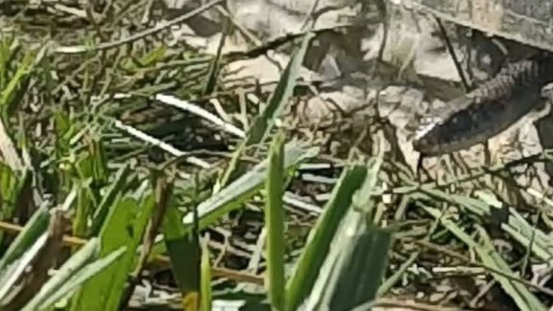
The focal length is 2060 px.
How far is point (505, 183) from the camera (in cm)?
90.5
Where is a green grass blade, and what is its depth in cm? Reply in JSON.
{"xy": [269, 109], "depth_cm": 89.3}
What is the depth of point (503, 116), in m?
0.900
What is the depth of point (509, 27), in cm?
90.5
